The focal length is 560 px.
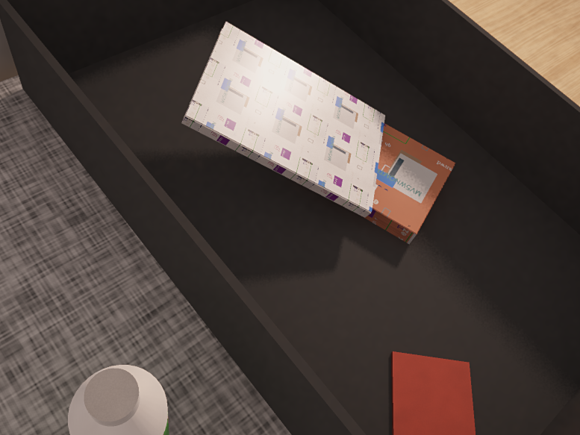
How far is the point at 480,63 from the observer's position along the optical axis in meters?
0.61

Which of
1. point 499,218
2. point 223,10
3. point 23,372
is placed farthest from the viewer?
point 223,10

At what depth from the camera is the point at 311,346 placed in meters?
0.50

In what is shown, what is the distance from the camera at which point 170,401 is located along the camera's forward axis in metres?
0.46

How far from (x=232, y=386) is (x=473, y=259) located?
11.11 inches

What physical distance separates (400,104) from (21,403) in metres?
0.51

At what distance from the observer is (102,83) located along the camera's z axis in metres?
0.62

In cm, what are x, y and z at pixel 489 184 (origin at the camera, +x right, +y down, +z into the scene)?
(22.8, -3.8, 64.2)

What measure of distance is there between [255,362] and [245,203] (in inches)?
7.28

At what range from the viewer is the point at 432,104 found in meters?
0.69

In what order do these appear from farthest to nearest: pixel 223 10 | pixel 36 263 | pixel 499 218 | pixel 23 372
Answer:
1. pixel 223 10
2. pixel 499 218
3. pixel 36 263
4. pixel 23 372

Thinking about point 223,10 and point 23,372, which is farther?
point 223,10

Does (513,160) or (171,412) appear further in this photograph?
(513,160)

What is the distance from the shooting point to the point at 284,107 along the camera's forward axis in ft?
1.81

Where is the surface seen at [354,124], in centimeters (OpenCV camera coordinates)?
(6.8, -9.8, 59.2)

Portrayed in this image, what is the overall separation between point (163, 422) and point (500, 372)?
32.4cm

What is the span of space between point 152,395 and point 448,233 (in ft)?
1.20

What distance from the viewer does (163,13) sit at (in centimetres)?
65.0

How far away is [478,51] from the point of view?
0.61m

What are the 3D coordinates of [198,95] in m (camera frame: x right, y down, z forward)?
(-0.083, -0.110, 0.505)

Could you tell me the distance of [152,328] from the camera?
0.49m

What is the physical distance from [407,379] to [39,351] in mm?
317
